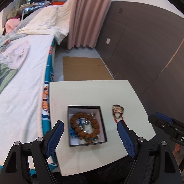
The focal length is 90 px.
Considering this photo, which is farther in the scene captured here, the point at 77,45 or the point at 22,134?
the point at 77,45

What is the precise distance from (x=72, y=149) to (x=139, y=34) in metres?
1.117

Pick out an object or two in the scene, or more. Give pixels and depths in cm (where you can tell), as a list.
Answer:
- black box (87, 126): 26.9 cm
- bench (89, 93): 37.6 cm
- loose bracelet (117, 112)
- bed (18, 92): 27.4 cm

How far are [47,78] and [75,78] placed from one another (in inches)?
27.13

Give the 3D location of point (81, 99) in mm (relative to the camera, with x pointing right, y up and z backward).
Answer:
(-44, -30, -345)

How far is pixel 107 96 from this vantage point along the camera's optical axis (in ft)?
1.288

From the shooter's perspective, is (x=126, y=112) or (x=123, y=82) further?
(x=123, y=82)

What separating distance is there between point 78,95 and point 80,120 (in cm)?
11.9

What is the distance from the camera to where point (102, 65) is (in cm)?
140.7

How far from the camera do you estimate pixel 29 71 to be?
1.180 ft

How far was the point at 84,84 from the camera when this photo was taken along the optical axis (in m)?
0.398

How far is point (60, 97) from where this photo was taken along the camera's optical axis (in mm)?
324

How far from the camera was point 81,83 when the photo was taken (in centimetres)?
40.0

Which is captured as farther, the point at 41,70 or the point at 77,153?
the point at 41,70

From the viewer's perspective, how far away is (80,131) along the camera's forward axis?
0.784ft

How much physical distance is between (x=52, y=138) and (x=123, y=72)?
1.112 meters

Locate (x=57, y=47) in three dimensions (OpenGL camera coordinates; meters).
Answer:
(-0.670, 0.879, -1.447)

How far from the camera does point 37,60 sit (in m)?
0.429
